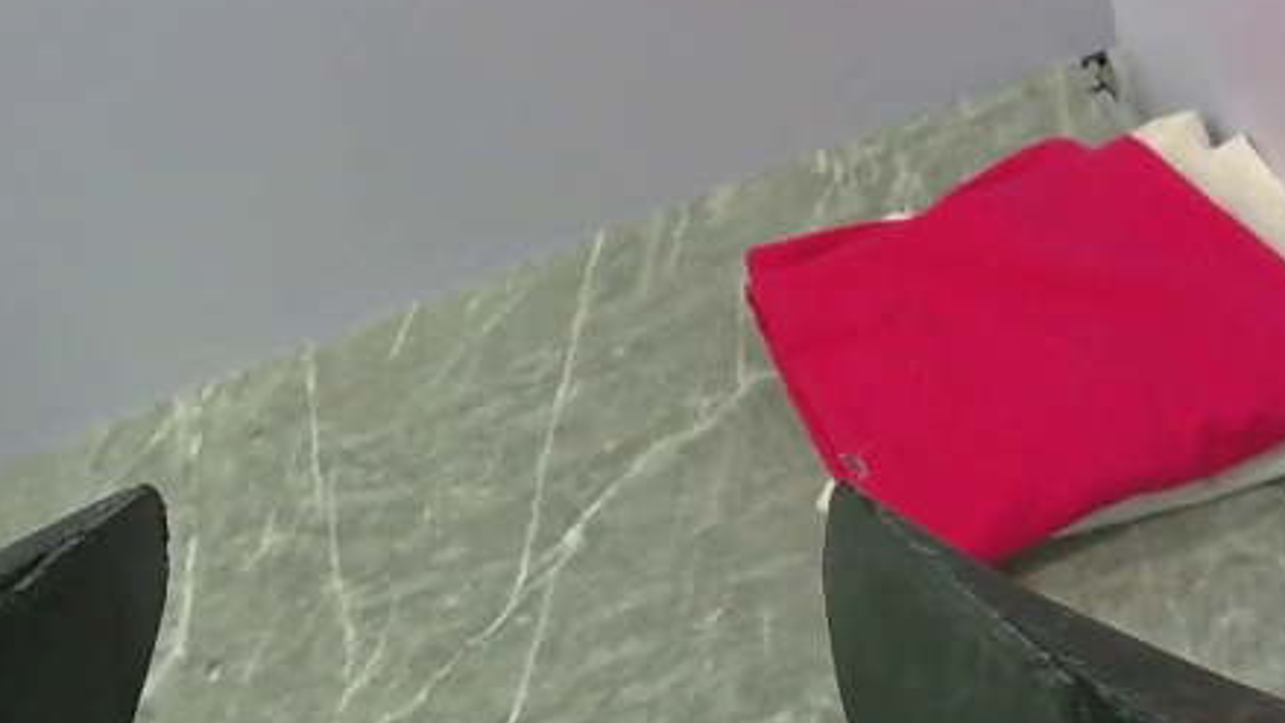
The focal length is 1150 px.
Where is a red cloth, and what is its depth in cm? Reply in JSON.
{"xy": [1069, 341], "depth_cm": 52.8}
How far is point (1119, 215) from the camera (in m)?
0.564
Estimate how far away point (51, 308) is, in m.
0.870
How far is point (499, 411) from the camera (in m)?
0.742
